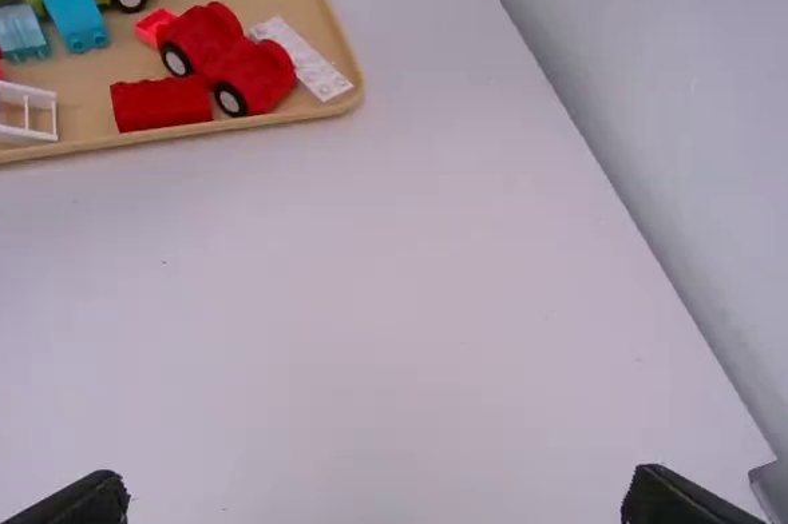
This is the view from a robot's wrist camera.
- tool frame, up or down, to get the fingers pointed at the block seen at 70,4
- up
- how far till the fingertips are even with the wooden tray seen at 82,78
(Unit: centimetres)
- ~34.7 cm
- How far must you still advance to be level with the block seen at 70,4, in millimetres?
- ~364 mm
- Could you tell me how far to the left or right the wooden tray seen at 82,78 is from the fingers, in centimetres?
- left by 21.9 cm
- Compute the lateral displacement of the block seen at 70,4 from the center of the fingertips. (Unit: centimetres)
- left by 22.5 cm
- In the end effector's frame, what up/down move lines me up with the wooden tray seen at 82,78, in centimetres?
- up by 5.7 cm
